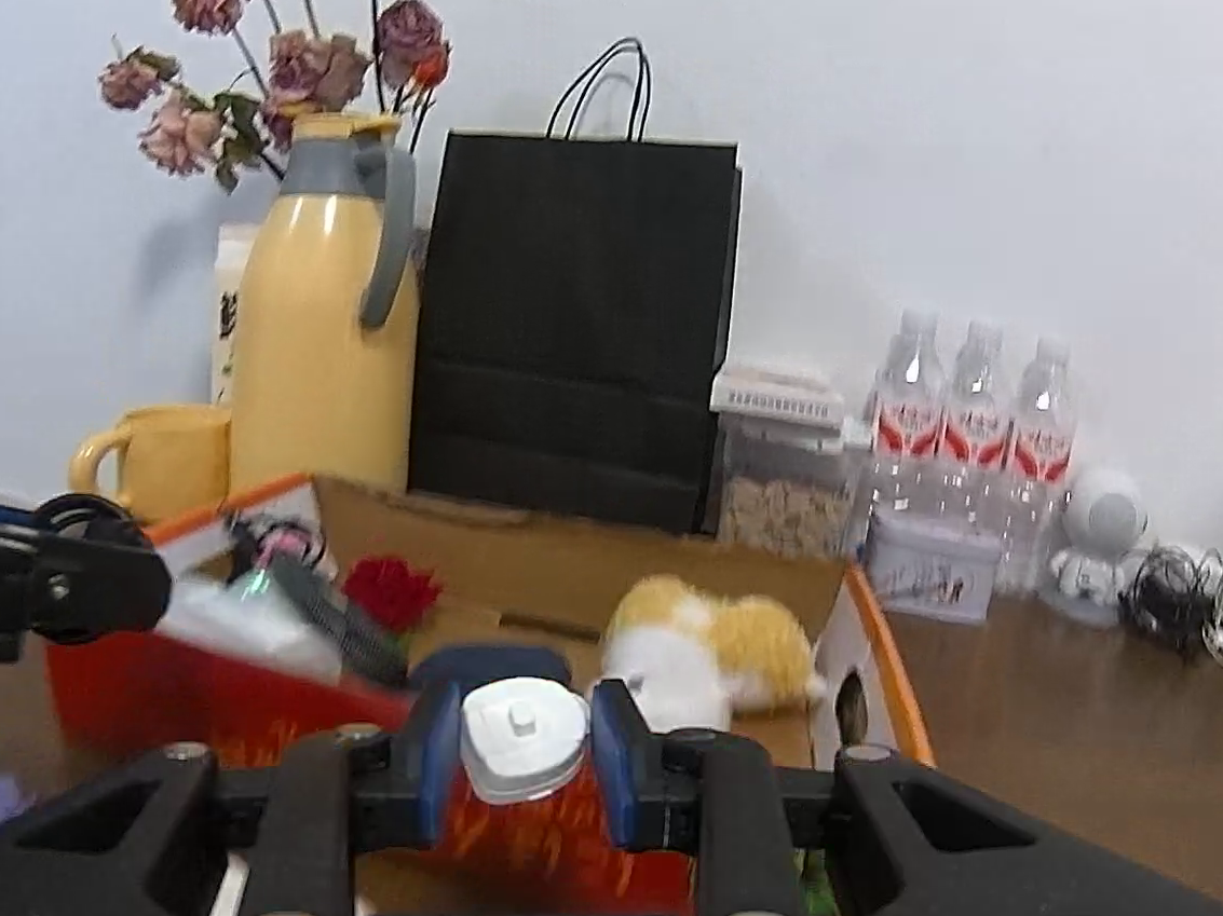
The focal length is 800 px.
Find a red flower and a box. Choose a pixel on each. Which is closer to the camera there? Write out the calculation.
Red flower: at (393, 587), depth: about 42.2 cm
Box: at (881, 627), depth: about 32.1 cm
Comparison: 32.1 < 42.2
Closer: box
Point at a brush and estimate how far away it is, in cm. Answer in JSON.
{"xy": [351, 620], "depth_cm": 34.4}
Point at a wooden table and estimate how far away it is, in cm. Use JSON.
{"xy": [1118, 755], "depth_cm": 34.9}
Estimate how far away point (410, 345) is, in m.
0.58
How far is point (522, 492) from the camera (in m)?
0.66
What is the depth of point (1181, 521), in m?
0.58
